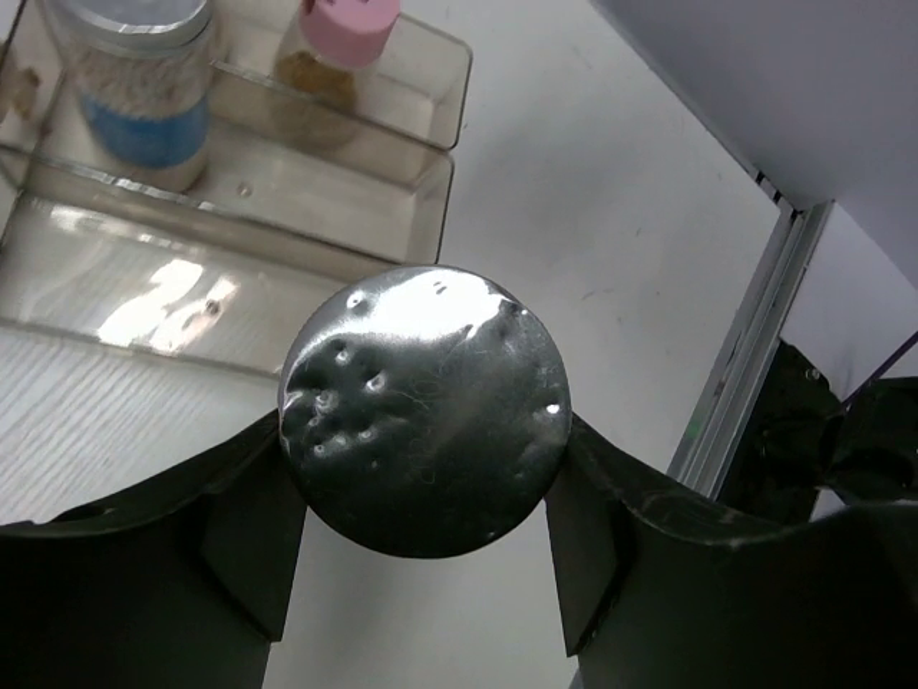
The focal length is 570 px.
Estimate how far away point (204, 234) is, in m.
0.338
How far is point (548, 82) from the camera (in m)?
0.467
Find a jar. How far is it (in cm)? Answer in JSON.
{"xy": [333, 43], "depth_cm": 28.8}
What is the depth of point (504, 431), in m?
0.108
